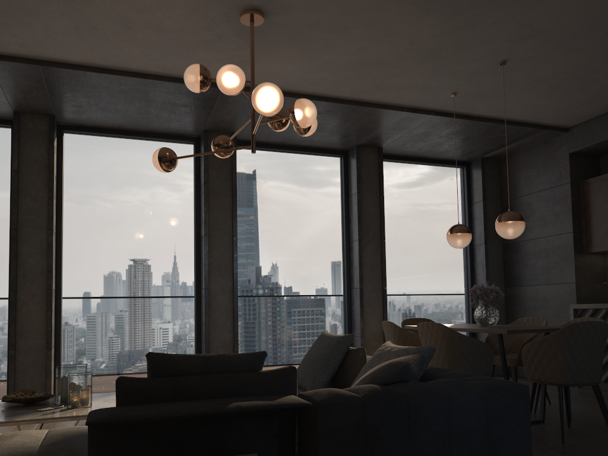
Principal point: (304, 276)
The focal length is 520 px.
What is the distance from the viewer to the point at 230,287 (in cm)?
597

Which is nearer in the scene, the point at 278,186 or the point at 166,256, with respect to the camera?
the point at 166,256

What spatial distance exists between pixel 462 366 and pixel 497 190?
4165 millimetres

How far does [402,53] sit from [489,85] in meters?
1.16

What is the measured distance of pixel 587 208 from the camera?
6.18m

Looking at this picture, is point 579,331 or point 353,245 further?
point 353,245

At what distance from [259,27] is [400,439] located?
3136 mm

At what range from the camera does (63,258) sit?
565 cm

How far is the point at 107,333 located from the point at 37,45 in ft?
9.63

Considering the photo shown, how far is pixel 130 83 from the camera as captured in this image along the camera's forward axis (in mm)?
4713

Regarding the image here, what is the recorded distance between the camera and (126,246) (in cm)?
588

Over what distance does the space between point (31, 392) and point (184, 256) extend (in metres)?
2.55

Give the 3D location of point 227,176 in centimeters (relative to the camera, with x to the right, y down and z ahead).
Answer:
(-89, -115, 604)

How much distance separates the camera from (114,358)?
18.9 feet

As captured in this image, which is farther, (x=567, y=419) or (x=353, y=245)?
(x=353, y=245)

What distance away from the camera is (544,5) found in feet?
12.1

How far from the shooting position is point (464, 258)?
7409 millimetres

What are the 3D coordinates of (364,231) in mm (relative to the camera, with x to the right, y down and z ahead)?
(758, -556, 6597)

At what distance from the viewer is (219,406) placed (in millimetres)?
2051

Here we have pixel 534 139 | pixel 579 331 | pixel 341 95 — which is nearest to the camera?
pixel 579 331

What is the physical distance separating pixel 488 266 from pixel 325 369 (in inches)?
173

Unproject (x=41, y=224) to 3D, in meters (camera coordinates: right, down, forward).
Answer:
(-2.68, -0.53, 5.35)

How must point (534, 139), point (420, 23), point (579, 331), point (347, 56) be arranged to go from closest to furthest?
point (579, 331) → point (420, 23) → point (347, 56) → point (534, 139)
